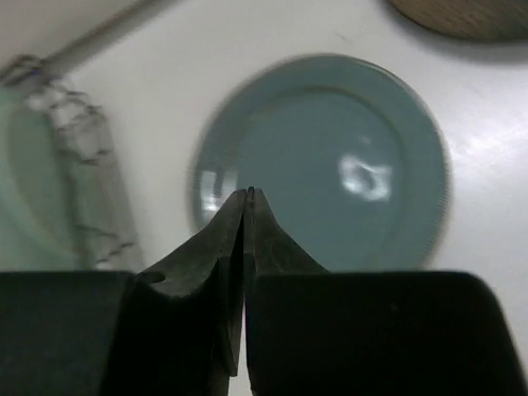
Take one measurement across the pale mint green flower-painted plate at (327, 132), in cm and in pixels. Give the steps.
Actual span ~ 21.3 cm
Opposite edges: (212, 123), (445, 196)
Apparent span = sqrt((445 - 212)**2 + (196 - 123)**2) = 244 px
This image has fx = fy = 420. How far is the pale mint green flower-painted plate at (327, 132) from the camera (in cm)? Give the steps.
Depth = focal length * actual span / apparent span = 420 * 21.3 / 244 = 36.7 cm
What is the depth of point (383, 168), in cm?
32.8
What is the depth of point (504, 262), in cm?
28.3
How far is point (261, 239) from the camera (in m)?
0.097
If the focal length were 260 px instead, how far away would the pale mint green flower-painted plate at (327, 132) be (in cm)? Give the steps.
Depth = focal length * actual span / apparent span = 260 * 21.3 / 244 = 22.7 cm
